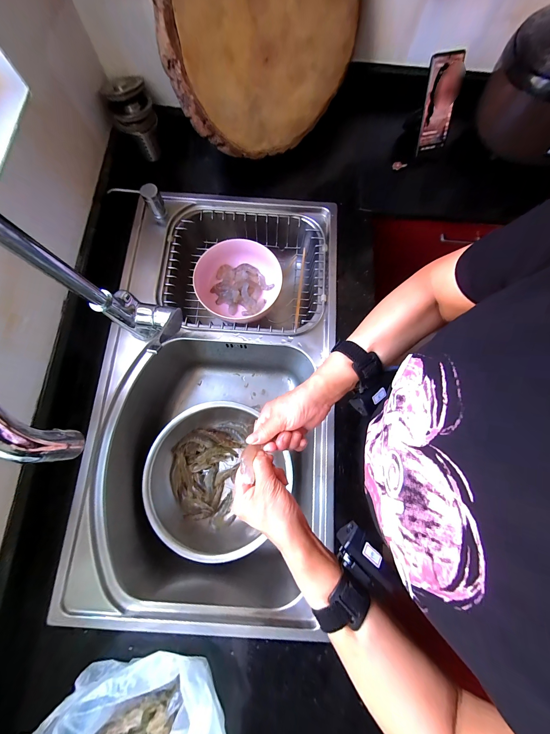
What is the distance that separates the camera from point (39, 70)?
42.3 centimetres

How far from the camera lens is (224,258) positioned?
58.9 centimetres

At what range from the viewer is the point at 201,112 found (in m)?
0.45

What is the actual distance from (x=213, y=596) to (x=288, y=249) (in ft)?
2.45

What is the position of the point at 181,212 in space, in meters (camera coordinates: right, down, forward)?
(-0.211, -0.348, 0.578)

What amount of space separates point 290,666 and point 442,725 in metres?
0.28

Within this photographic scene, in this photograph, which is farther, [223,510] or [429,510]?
[223,510]

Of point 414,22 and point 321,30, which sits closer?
point 321,30

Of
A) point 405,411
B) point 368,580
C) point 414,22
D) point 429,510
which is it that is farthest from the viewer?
point 414,22

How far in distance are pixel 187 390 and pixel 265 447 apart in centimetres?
41.4

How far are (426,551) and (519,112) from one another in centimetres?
82.4

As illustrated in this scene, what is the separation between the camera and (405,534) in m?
0.20

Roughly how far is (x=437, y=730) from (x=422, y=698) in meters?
0.02

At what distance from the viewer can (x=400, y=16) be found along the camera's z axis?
0.60 m

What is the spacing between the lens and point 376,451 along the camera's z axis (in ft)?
0.92

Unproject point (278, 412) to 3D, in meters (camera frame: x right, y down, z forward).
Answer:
(0.005, 0.059, 0.335)

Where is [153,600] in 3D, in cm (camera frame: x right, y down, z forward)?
(-20.2, 38.7, 42.6)

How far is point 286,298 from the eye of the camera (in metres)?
0.62

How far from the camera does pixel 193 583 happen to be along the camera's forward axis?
0.49 m

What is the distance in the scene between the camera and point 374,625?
0.829ft

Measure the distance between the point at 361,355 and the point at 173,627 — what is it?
508mm

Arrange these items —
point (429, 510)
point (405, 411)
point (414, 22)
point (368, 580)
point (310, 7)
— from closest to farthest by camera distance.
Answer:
point (429, 510) < point (405, 411) < point (368, 580) < point (310, 7) < point (414, 22)
